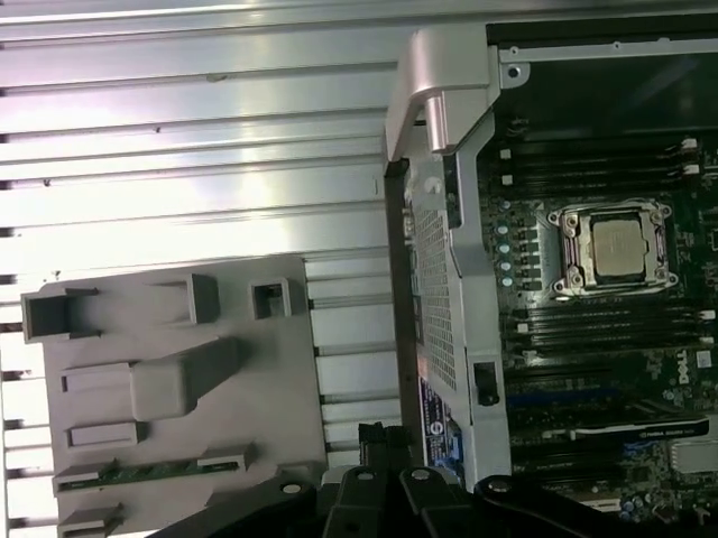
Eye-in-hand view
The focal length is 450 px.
nearest pick (the point at (504, 483), the point at (109, 117)): The point at (504, 483).
the point at (165, 309) depth value: 359 mm.
the point at (40, 99) depth: 371 mm.
the point at (587, 168) distance from viewpoint: 356 mm.
